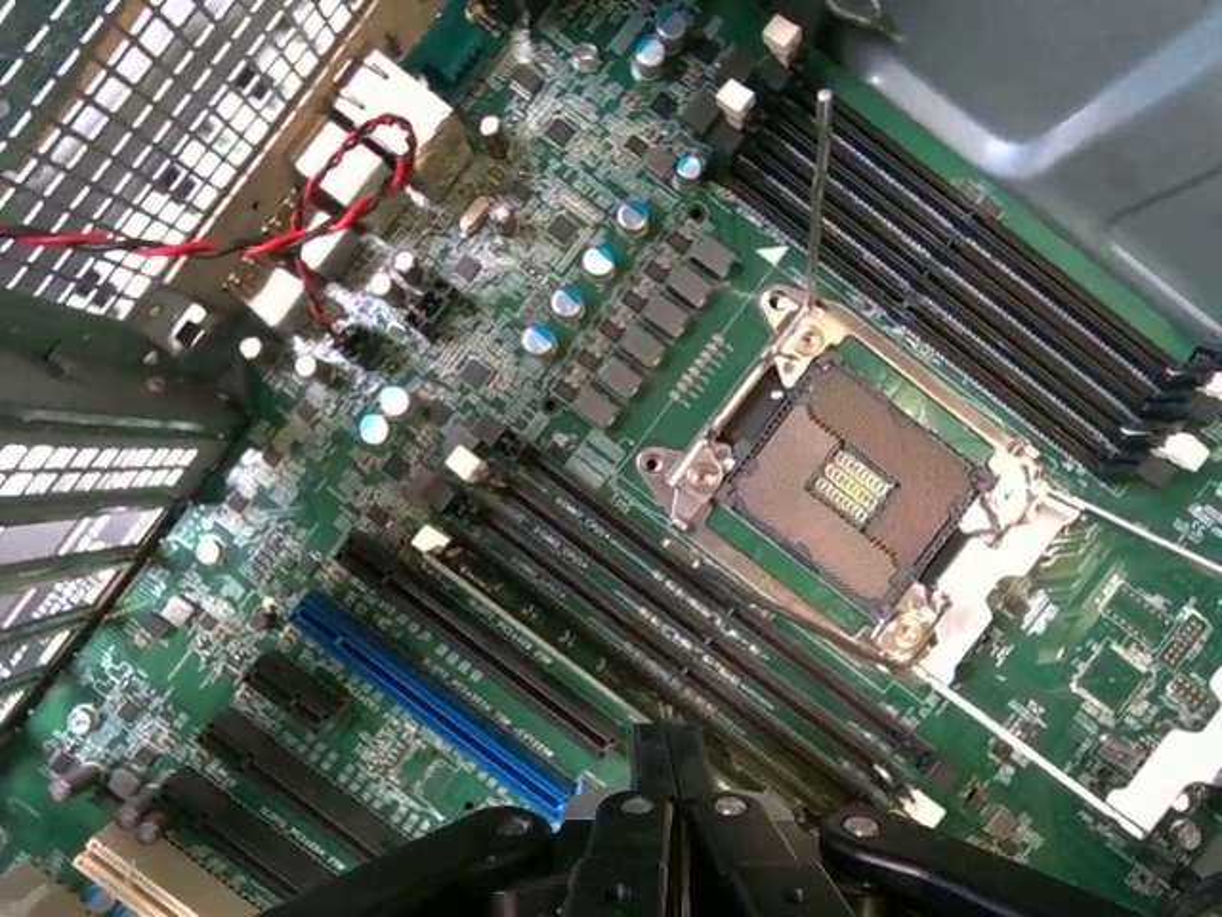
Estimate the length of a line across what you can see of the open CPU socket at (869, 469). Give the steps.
Real size ≈ 7.8 cm
Endpoints: (769, 600), (940, 378)
Apparent size = √((940 − 769)² + (600 − 378)²) = 280 px
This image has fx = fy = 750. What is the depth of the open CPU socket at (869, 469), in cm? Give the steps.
Distance = focal length × real size ÷ apparent size = 750 × 7.8 ÷ 280 = 20.9 cm
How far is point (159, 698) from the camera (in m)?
0.207
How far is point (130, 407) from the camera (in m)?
0.164
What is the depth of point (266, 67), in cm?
15.5
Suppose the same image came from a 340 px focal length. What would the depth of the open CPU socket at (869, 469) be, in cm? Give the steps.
Distance = focal length × real size ÷ apparent size = 340 × 7.8 ÷ 280 = 9.5 cm
